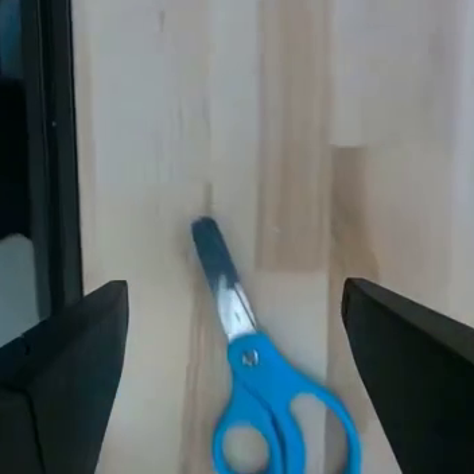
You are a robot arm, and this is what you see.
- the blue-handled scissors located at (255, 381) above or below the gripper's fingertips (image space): below
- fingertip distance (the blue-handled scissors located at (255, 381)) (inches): 2.8
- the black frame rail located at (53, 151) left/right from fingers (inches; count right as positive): -2.8
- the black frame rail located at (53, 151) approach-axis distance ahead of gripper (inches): 3.1
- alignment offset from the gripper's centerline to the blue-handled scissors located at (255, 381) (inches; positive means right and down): 0.4, 2.3
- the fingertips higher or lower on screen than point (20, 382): higher
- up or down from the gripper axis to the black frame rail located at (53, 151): up
